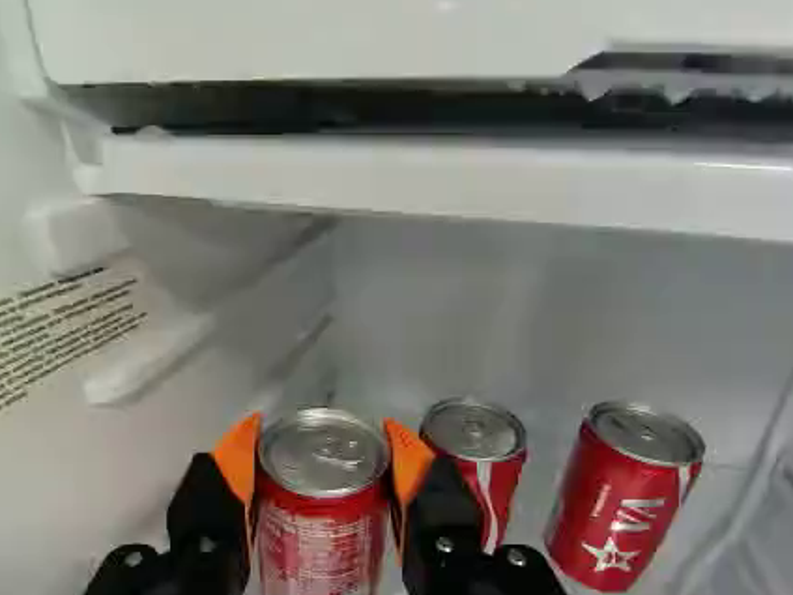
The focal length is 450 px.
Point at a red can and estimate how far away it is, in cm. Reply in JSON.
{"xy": [634, 464], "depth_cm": 22.6}
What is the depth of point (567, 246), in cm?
34.8
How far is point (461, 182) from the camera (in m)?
0.107
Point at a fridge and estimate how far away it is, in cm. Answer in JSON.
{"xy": [376, 156], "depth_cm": 10.9}
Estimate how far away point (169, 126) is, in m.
0.139
